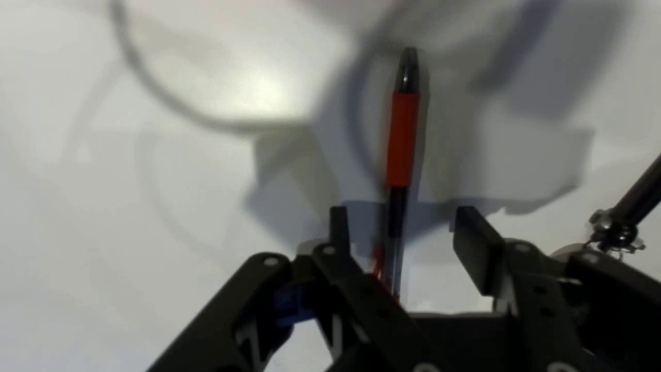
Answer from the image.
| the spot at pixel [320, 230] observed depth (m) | 0.20 |
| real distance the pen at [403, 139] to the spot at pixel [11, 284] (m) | 0.22 |
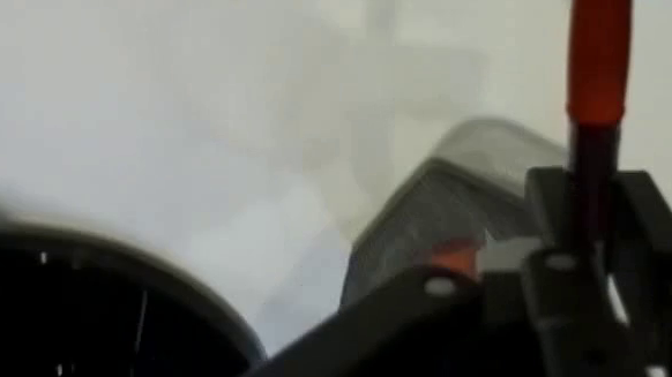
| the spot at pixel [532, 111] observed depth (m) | 0.35 |
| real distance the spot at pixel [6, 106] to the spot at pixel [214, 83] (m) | 0.09 |
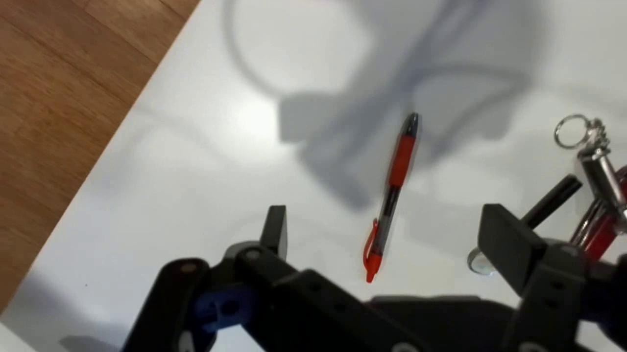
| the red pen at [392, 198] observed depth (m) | 0.30 |
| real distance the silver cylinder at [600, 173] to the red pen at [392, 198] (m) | 0.17 |
